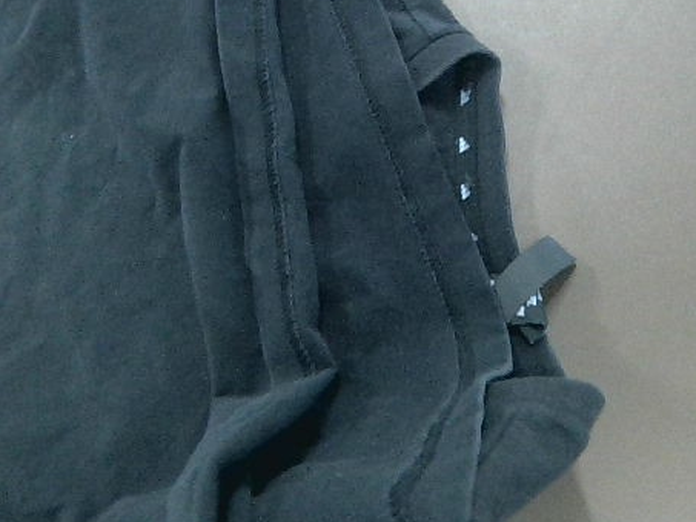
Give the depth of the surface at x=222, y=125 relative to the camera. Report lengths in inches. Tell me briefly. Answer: 12.7 inches from the camera.
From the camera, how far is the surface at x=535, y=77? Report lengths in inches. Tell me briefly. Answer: I'd estimate 11.7 inches.
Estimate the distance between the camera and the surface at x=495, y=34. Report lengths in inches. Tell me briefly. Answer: 12.0 inches, roughly.
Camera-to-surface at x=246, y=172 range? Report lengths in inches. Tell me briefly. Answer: 12.4 inches.
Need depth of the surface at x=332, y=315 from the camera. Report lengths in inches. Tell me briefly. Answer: Roughly 11.8 inches from the viewpoint.
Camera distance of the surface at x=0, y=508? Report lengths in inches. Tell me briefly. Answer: Looks like 13.1 inches.
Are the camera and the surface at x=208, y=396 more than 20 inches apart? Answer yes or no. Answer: No
